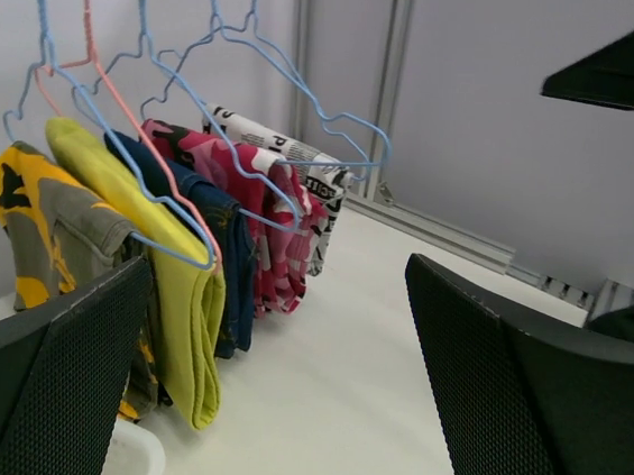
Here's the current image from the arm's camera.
To be horizontally centred in the wrist-camera photo, does the white basket near <136, 454> need to move right or left? Answer: right
Should the gripper move right or left so that it ends up farther from the navy cloth near <218, 209>? Answer: right
To be placed on the white basket near <136, 454>, does the navy cloth near <218, 209> have to go down or up in the frame? Answer: down
